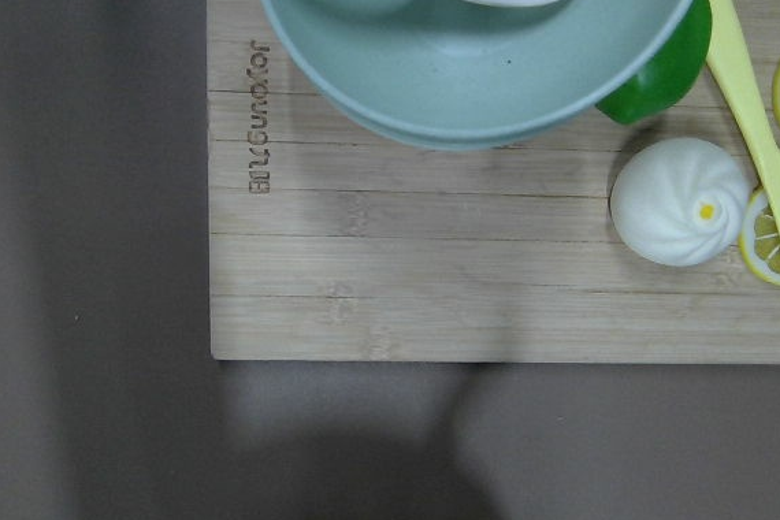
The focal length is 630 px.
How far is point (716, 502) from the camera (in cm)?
34.8
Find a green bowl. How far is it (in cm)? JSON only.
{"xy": [431, 69], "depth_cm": 23.7}
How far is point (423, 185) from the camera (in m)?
0.304
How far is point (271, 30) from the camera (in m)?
0.291
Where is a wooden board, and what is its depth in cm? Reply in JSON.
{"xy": [383, 249], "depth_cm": 30.8}
